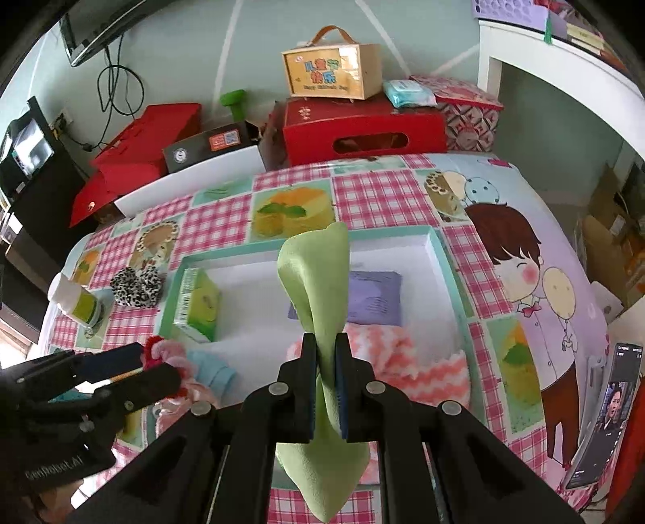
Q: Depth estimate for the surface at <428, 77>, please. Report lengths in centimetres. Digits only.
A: 44.3
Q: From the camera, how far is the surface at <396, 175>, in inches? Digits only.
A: 12.7
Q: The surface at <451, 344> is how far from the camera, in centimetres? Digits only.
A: 19.0
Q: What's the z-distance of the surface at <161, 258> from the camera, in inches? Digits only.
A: 12.4
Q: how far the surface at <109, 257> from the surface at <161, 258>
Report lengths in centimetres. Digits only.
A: 17.5
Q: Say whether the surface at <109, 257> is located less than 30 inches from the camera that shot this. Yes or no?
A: Yes.
